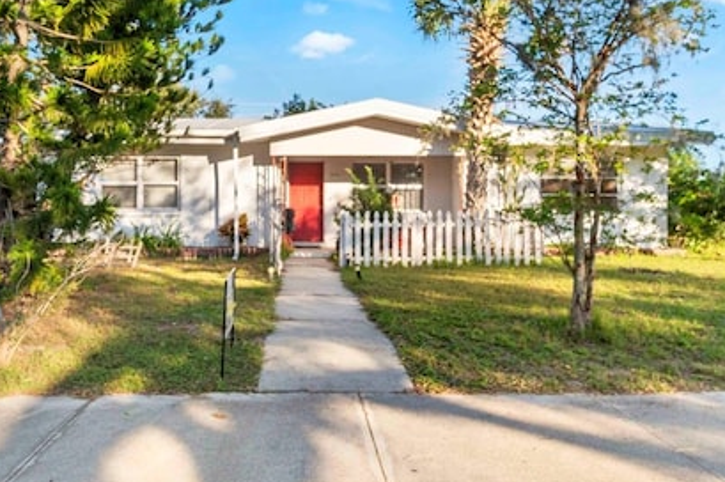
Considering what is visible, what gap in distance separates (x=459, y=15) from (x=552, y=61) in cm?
109

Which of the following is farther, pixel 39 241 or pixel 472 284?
pixel 472 284

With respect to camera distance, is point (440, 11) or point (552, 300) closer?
point (440, 11)

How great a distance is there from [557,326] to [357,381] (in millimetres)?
2846

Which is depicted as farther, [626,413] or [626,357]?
[626,357]

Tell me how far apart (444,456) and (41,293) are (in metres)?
5.26

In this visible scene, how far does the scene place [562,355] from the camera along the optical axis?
5766mm

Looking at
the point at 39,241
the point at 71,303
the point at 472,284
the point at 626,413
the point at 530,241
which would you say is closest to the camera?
the point at 626,413

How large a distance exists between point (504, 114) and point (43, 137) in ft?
14.3

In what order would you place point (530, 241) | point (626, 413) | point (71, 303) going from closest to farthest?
point (626, 413) < point (71, 303) < point (530, 241)

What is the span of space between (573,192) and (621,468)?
327cm

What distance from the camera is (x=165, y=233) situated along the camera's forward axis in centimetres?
1373

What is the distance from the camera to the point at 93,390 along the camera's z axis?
176 inches

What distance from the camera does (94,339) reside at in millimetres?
5770

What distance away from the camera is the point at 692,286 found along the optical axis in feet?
33.1

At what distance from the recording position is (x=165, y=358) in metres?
5.23

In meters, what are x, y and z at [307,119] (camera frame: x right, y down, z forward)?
(-1.22, -2.64, 12.78)

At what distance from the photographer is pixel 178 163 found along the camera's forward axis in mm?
13980

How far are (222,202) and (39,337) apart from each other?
8.45 metres

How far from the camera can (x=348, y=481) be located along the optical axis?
3213mm

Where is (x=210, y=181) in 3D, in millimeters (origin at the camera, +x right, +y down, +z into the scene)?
(-3689, -1437, 13979)

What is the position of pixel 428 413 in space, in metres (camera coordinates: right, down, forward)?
(0.44, 1.19, 4.27)

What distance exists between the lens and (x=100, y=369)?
491 cm
